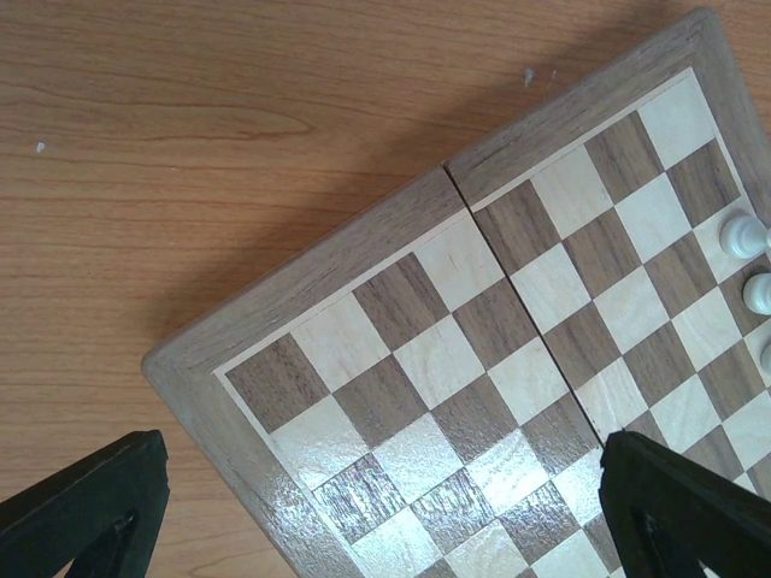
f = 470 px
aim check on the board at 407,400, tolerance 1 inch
no
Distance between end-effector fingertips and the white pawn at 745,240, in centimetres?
21.2 centimetres
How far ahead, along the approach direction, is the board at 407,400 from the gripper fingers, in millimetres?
89 millimetres
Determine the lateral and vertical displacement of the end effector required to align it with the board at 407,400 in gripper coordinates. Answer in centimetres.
right: 1.0 centimetres; down: 5.3 centimetres
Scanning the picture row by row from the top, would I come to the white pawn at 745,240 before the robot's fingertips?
yes
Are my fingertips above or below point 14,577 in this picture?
above
